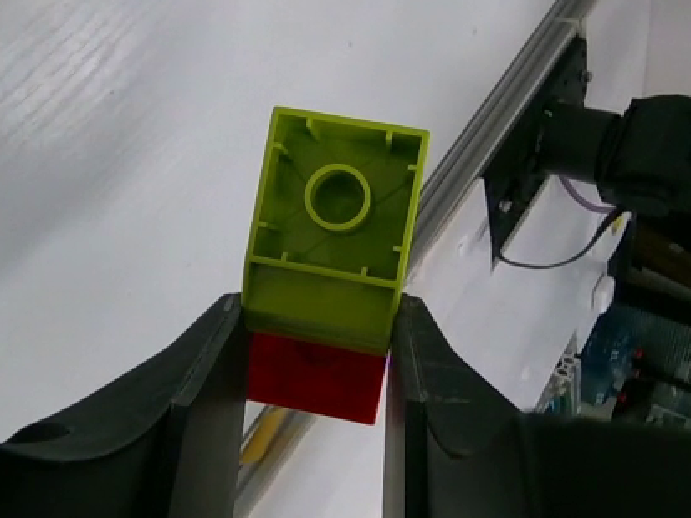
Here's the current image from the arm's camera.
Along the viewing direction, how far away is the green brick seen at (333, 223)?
The depth is 13.6 cm.

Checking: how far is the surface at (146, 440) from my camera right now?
Around 7.1 cm.

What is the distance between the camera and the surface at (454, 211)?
It's 48.8 cm away.

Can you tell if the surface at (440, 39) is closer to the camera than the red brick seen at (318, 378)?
Nope

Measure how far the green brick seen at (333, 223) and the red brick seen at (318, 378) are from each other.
Straight line: 3.8 cm.

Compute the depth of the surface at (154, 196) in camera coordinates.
26.7 cm or so.

